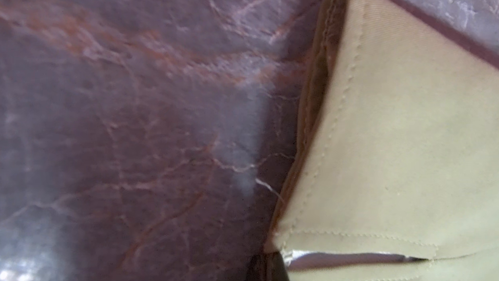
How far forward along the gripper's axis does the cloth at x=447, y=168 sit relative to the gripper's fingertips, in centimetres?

About 3.1cm

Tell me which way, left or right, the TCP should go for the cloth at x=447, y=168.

Right

